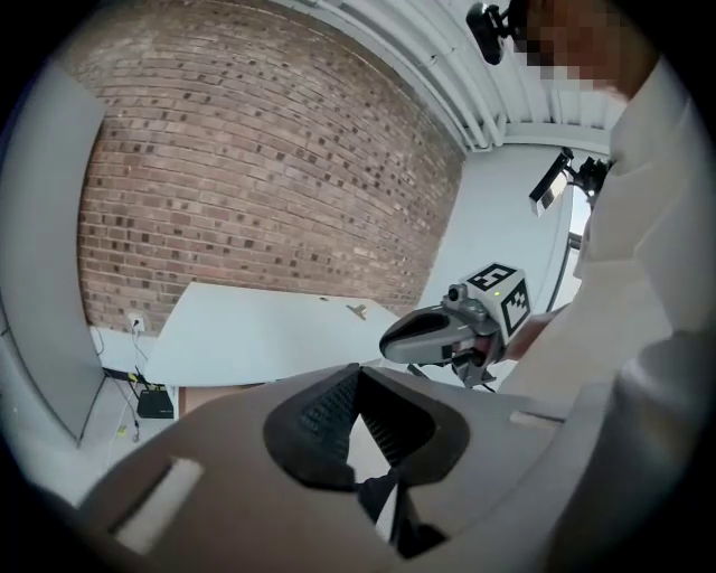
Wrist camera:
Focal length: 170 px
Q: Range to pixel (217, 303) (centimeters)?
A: Somewhere near 57.3 cm.
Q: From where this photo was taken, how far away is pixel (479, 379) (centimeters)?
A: The depth is 19.4 cm.
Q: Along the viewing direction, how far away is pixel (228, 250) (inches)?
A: Roughly 28.3 in from the viewpoint.
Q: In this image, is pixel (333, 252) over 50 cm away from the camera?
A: Yes
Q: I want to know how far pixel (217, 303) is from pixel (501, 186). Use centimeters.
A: roughly 235.6 cm
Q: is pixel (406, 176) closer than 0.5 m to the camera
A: No
